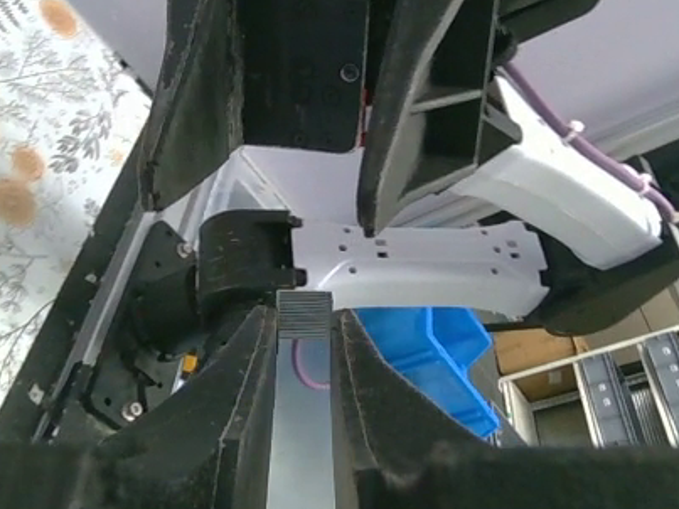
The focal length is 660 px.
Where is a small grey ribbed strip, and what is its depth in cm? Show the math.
Location: (305, 312)
Edge pixels: (304, 292), (304, 337)
Apparent size = 337 - 292 = 45 px
Physical size ~ 1.0 cm
Depth = focal length * physical size / apparent size = 660 * 1.0 / 45 = 14.7 cm
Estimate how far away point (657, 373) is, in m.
3.964
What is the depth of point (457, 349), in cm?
96.5
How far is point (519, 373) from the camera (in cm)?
437.0
